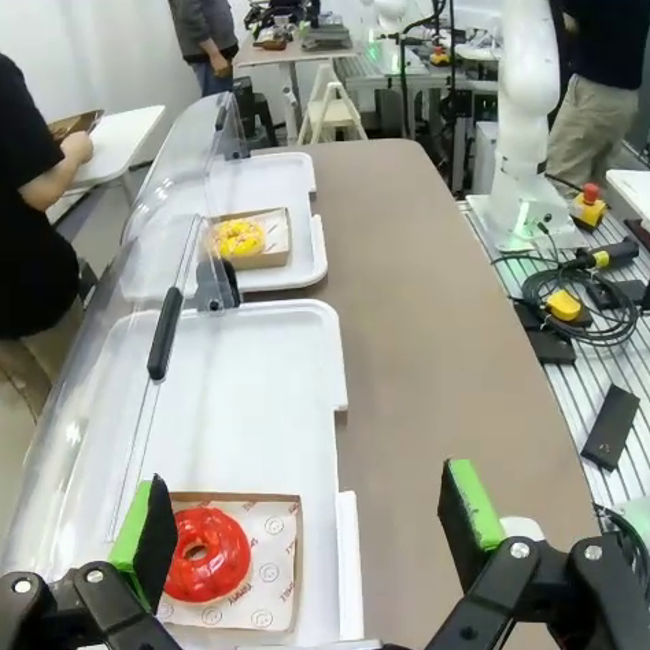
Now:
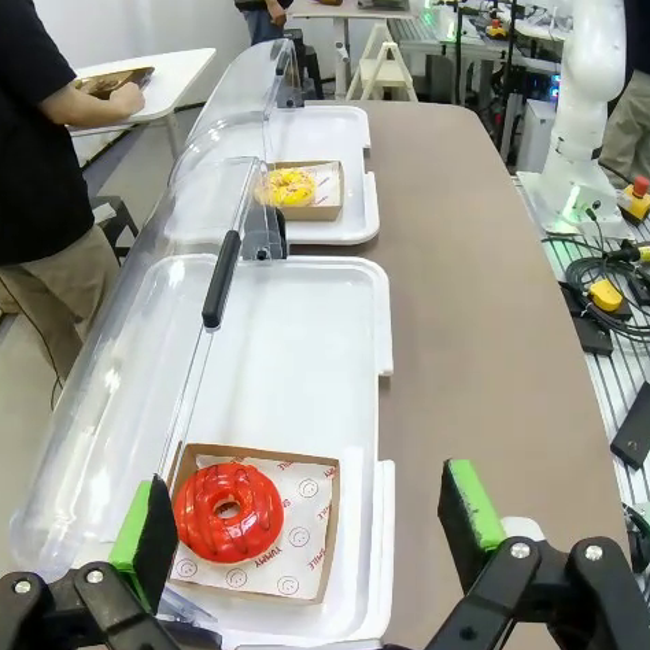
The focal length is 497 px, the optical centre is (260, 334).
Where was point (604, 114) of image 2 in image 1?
[544, 128]
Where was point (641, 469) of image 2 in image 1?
[616, 470]
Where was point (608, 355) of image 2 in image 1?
[571, 364]
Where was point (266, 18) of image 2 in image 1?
[211, 71]
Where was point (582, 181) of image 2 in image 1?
[530, 197]
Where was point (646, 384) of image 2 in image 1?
[613, 387]
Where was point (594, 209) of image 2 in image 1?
[545, 222]
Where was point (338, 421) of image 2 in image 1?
[298, 459]
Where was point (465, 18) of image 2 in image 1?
[408, 49]
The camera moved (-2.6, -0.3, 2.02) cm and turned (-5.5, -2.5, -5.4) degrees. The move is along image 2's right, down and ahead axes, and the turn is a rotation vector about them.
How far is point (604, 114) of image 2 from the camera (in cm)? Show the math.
Same point in image 1: (544, 128)
Lens distortion: too large to triangulate
Depth by eye ≈ 72.8 cm
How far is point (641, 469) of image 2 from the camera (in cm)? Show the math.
Same point in image 1: (616, 470)
Lens distortion: too large to triangulate
Depth by eye ≈ 53.1 cm
